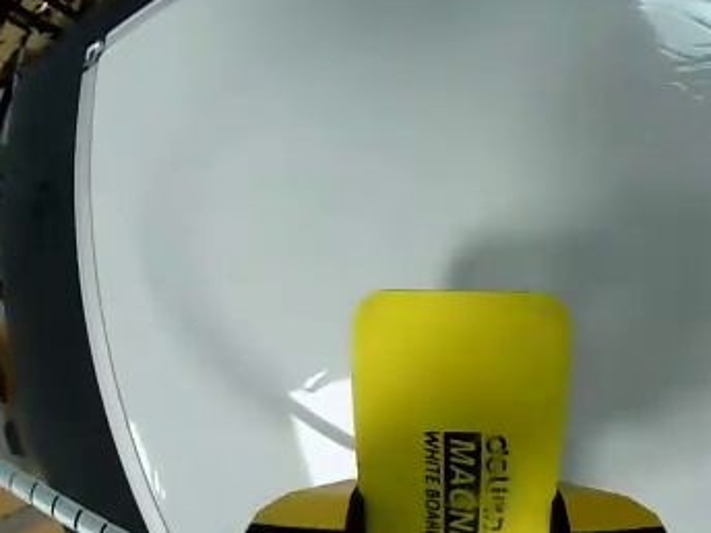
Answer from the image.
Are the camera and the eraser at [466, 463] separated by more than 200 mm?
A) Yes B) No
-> B)
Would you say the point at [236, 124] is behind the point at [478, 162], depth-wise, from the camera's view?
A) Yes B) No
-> A)
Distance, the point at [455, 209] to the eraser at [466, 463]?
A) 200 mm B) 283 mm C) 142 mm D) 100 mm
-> D)
